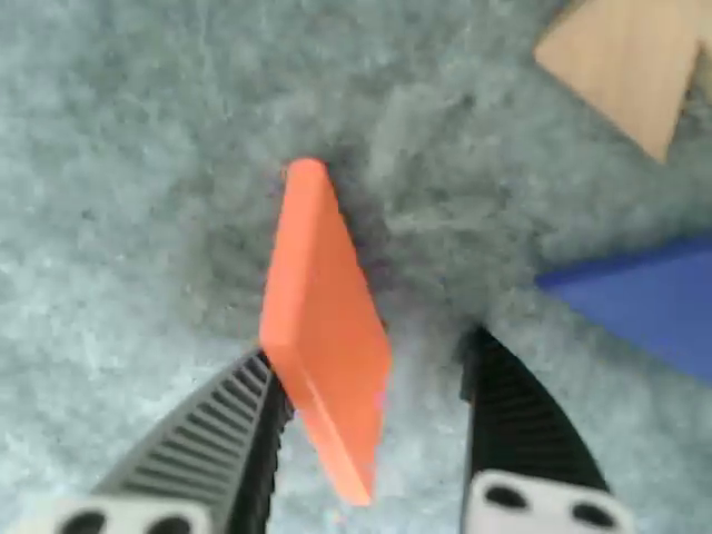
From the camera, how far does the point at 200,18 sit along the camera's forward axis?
8.7 centimetres

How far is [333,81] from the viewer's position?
93 mm

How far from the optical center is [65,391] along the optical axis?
116 mm

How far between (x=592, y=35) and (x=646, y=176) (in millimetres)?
36

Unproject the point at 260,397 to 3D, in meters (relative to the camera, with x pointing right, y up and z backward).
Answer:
(-0.018, -0.025, -0.096)

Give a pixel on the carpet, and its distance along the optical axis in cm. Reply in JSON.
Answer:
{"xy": [112, 111], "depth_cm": 9.3}

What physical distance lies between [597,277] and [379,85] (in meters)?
0.060

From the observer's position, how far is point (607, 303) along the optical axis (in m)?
0.108

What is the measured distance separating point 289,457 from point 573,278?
8.2 centimetres

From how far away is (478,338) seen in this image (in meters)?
0.115

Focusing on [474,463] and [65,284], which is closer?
[474,463]

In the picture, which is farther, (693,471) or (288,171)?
(693,471)

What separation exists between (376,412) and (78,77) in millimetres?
90

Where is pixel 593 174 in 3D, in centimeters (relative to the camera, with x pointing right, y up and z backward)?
(4.9, 1.9, -10.3)

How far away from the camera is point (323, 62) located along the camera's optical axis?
3.59 inches

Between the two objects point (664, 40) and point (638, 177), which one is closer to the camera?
point (664, 40)

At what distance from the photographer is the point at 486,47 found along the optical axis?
0.092 meters

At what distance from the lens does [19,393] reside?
116 mm
